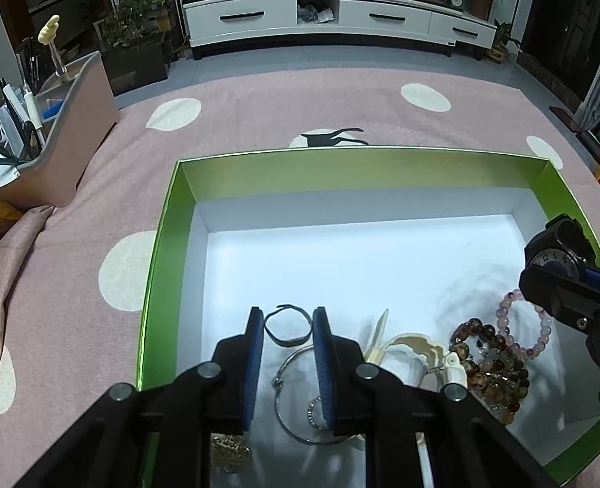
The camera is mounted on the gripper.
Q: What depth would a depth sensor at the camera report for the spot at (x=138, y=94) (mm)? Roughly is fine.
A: approximately 1196mm
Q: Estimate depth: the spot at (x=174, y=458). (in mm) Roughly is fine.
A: approximately 46mm
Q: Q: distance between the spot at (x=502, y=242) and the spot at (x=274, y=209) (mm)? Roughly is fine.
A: approximately 191mm
